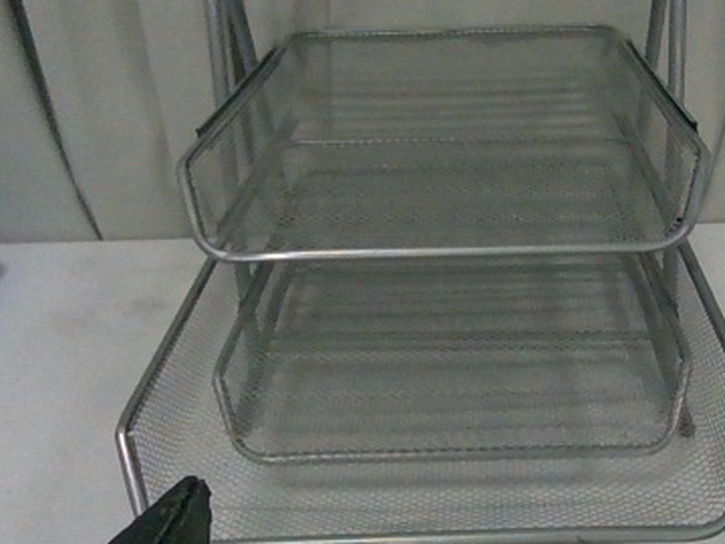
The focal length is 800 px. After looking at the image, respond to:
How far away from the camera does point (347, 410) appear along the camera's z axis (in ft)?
1.719

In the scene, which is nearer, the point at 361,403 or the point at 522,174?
the point at 361,403

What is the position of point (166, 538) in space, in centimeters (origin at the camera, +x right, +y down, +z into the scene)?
(-2.1, 2.8, 8.6)

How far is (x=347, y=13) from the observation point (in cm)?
64.2

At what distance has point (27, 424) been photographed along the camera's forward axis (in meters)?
0.551

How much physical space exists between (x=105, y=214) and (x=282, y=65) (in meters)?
0.239

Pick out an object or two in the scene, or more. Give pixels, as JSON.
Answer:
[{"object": "rack", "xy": [444, 240]}]

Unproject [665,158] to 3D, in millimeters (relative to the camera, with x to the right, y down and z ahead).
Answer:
(168, -63, 433)

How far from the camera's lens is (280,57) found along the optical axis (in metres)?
0.606

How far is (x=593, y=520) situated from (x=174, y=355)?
0.208m

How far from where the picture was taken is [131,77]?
0.683 m

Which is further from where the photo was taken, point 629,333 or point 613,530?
point 629,333

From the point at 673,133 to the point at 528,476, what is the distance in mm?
211

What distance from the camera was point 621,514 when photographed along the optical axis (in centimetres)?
31.5

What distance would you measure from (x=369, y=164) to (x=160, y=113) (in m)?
0.180

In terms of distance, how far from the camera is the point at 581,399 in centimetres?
51.2

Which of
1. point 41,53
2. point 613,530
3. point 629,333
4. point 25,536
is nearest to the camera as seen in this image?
point 613,530

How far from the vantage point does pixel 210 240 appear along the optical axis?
394 millimetres
